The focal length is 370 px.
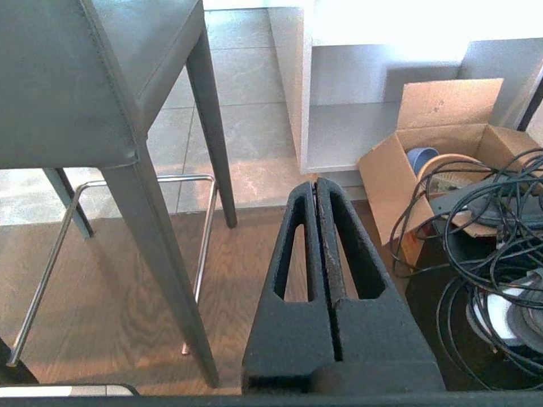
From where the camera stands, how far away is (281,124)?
4.323 feet

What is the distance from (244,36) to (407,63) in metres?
1.155

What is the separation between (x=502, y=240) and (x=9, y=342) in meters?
0.949

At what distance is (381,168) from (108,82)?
2.203ft

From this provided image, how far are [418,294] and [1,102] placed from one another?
2.368ft

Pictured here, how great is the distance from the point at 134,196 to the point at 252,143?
35.17 inches

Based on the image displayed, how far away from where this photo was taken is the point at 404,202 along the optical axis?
735 millimetres

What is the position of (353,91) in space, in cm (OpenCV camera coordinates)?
(26.0, -35.4, 114.4)

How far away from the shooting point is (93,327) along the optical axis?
785 millimetres

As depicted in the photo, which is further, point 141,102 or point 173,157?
point 173,157

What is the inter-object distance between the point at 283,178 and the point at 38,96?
2.752 ft

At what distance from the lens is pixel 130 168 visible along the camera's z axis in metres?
0.349

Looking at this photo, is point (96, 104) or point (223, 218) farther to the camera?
point (223, 218)

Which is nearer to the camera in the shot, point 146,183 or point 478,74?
point 146,183

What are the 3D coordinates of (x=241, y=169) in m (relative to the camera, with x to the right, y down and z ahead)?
(-0.094, -0.106, 1.143)

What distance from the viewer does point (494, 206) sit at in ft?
1.887

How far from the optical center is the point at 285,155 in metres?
1.182

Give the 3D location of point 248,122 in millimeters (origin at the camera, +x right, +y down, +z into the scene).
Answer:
(-86, -294, 1338)

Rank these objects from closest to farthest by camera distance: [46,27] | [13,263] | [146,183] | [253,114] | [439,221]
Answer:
1. [46,27]
2. [146,183]
3. [439,221]
4. [13,263]
5. [253,114]

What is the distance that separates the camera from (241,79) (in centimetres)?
159.2

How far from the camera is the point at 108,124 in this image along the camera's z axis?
12.31 inches

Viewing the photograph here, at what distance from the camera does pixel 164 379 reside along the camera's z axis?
2.294 ft

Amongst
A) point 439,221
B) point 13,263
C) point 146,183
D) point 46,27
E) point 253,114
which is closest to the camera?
point 46,27
